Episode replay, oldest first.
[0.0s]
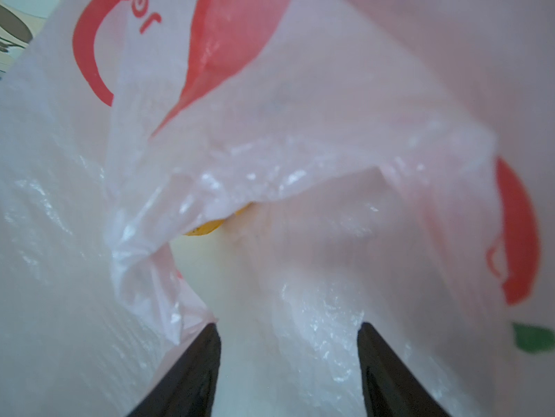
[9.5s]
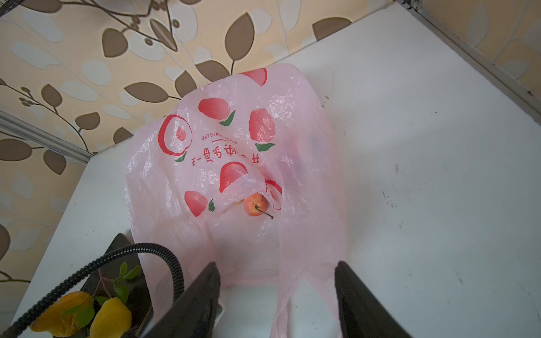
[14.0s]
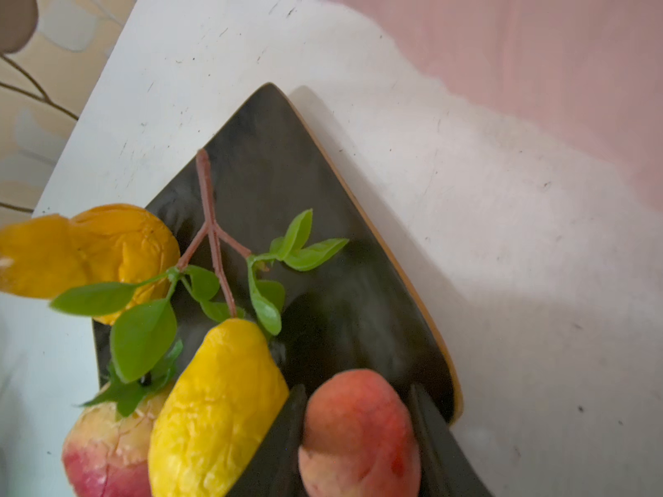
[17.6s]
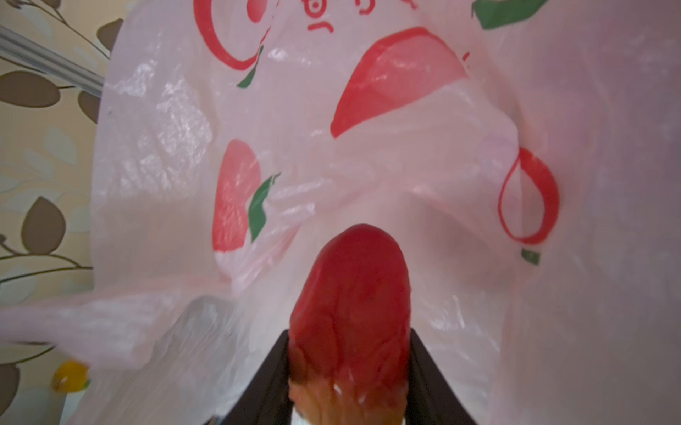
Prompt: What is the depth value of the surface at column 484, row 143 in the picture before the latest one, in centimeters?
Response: 12.7 centimetres

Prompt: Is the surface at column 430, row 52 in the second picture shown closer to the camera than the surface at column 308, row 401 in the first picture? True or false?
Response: False

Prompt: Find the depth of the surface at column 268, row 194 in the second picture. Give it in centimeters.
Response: 28.2 centimetres

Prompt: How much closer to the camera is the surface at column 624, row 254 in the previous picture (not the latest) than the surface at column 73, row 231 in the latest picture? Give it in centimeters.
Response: 43.9 centimetres

